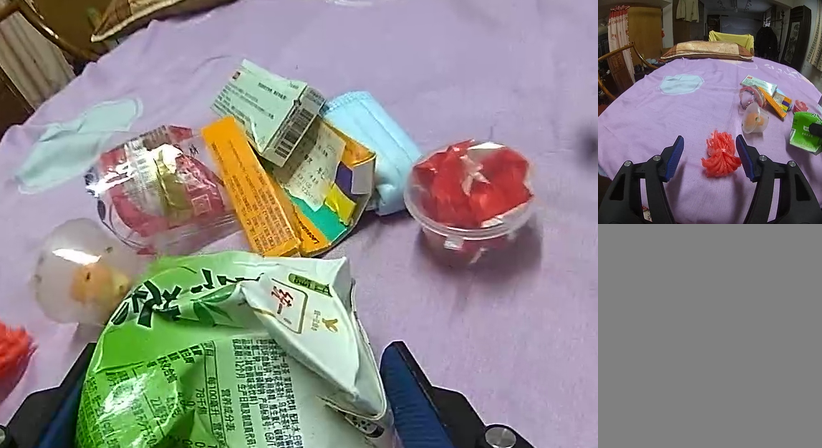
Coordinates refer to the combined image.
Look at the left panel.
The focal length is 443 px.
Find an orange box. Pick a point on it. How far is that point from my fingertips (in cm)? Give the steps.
Where the fingertips would meet: pixel (252, 357), depth ~ 12.9 cm
Orange box: pixel (253, 184), depth ~ 21.8 cm
Ahead = object depth - fingertip depth = 21.8 - 12.9 = 8.9 cm
Right of the fingertips ~ 0.1 cm
Down from the fingertips ~ -6.2 cm
Straight-line distance = sqrt(ahead**2 + right**2 + down**2) = sqrt(8.9**2 + 0.1**2 + (-6.2)**2) = 10.8 cm
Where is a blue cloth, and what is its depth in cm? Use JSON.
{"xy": [378, 147], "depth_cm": 19.9}
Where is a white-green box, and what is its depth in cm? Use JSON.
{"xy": [274, 104], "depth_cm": 23.0}
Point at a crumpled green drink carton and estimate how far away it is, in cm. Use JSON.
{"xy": [232, 378], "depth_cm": 9.7}
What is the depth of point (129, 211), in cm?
22.0
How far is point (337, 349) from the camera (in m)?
0.10
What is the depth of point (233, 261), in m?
0.12
